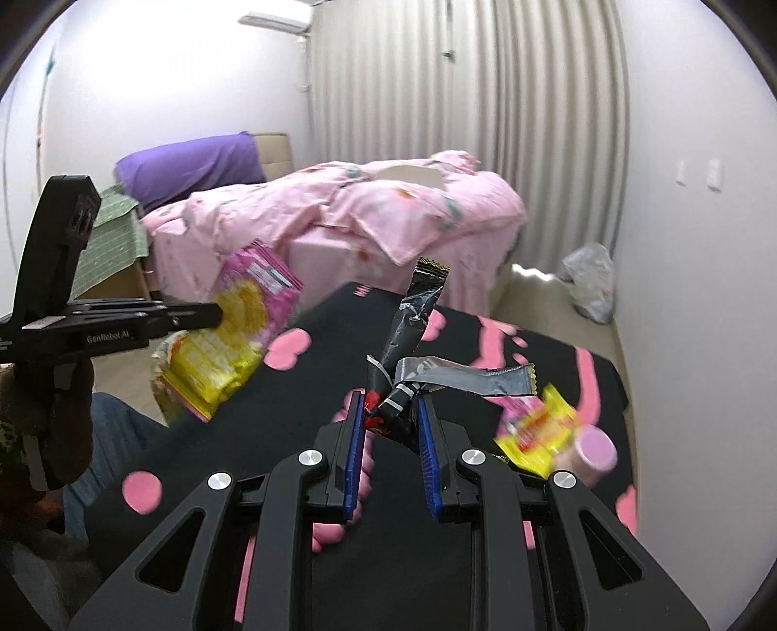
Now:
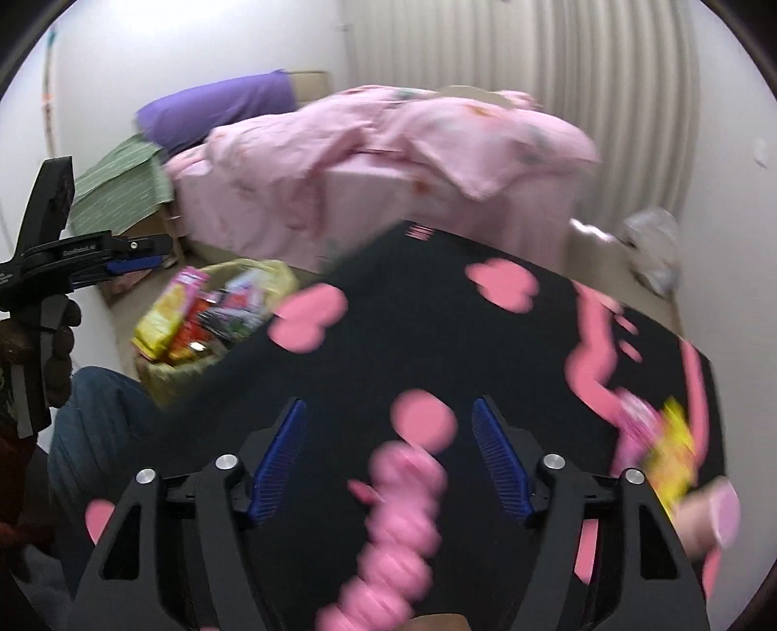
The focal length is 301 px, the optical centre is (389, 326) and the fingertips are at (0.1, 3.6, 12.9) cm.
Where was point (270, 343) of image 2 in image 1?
[264, 366]
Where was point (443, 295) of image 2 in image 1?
[375, 333]
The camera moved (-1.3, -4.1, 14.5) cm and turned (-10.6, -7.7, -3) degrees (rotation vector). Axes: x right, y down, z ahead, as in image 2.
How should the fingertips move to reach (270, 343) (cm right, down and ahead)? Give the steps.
Match in image 1: (264, 366)
Lens distortion: too large to triangulate
Estimated depth: about 25.0 cm
Right of the camera: about -10.4 cm
Down from the camera: about 1.5 cm
From the fingertips = (right, down, depth) - fingertips = (-10.4, 1.5, 25.0) - (0.1, 3.6, 12.9) = (-10.5, -2.1, 12.1) cm
Would the fingertips close on that exact spot? no
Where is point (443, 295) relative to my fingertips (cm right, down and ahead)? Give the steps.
Match in image 1: (375, 333)
Lens distortion: small
Corrected for the turn = (375, 333) rotated by (10.6, 7.7, 3) degrees = (417, 277)
Parallax in x = 417 - 443 = -26 px
Pixels from centre = 417 - 389 = 28 px
Depth = (focal length * move right - pixels from centre * move ahead) / parallax = (301 * (-1.3) - 28 * 14.5) / (-26) = (-391.3 - 406) / (-26) = -797.3 / (-26) = 30.7 cm
Right of the camera = (x - centre x) * depth / focal length = (443 - 389) * 30.7 / 301 = 5.5 cm
Down from the camera = (y - centre y) * depth / focal length = (295 - 326) * 30.7 / 301 = -3.2 cm
From the fingertips = (right, down, depth) - fingertips = (5.5, -3.2, 30.7) - (0.1, 3.6, 12.9) = (5.4, -6.8, 17.8) cm
Would the fingertips close on that exact spot? no
